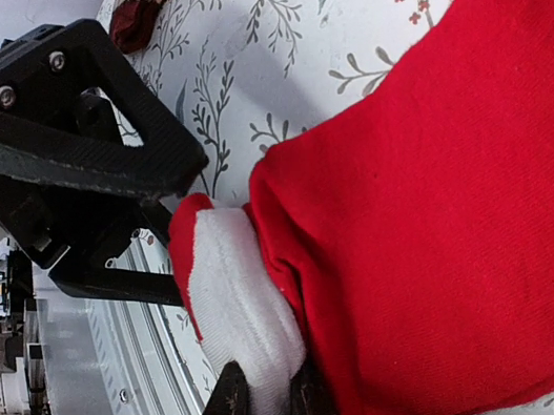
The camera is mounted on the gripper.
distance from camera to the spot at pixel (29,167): 78 mm.
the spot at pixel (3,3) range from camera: 413 mm.
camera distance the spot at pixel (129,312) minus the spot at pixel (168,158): 127 mm.
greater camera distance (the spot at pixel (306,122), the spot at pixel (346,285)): The spot at pixel (306,122).
